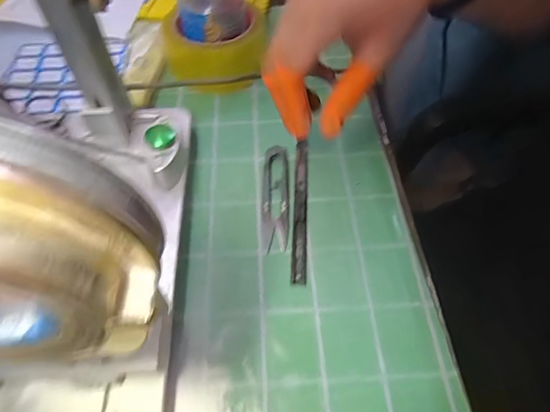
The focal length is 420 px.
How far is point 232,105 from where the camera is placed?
0.425m

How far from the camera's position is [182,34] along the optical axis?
0.411 meters

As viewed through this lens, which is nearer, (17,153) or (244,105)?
(17,153)

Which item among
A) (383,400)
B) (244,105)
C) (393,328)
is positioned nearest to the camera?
(383,400)

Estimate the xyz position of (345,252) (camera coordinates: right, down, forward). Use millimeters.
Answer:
(54, 36, 324)

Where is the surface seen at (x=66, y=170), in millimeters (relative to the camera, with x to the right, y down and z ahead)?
(-66, -11, 134)

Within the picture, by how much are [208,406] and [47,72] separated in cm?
36.5

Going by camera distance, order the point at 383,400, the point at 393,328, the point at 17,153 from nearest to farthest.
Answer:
the point at 17,153 → the point at 383,400 → the point at 393,328

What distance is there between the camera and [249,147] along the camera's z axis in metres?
0.391

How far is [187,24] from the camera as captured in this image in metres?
0.394

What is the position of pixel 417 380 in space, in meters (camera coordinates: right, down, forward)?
(0.091, 0.111, 0.270)

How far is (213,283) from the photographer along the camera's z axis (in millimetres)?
309

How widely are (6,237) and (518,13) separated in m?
0.396

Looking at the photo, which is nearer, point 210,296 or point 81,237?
point 81,237

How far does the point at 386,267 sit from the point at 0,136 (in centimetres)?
26.3

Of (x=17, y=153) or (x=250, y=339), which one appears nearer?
(x=17, y=153)

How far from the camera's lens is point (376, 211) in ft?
1.137

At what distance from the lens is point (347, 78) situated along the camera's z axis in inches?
11.38

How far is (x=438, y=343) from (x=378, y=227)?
96 millimetres

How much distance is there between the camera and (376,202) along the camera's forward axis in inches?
13.85

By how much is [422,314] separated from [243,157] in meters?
0.199

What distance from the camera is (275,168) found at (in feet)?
1.215

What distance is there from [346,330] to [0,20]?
19.09 inches
